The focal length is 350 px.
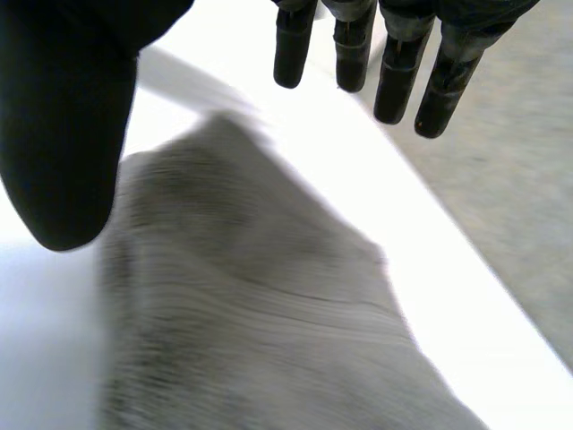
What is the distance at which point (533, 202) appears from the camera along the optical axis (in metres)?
0.55

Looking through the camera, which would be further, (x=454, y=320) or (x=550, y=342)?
(x=550, y=342)

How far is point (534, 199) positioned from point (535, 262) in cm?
9.8

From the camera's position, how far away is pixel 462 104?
65.6cm

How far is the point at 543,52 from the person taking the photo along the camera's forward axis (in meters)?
0.57

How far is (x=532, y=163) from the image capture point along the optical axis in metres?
0.56

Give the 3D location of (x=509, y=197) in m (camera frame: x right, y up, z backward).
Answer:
(0.373, 0.024, -0.577)

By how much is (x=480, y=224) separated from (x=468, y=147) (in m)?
0.14

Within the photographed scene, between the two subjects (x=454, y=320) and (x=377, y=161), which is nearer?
(x=454, y=320)

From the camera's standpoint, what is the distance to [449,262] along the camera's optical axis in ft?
1.57

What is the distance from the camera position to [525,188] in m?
0.56

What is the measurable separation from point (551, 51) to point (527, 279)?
0.37 m

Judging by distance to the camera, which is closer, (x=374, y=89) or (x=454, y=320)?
(x=454, y=320)

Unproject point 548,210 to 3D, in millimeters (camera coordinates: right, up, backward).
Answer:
(406, 2, -535)

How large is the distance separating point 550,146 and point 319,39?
1.529ft

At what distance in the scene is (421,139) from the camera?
708 millimetres

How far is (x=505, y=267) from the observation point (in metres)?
0.57
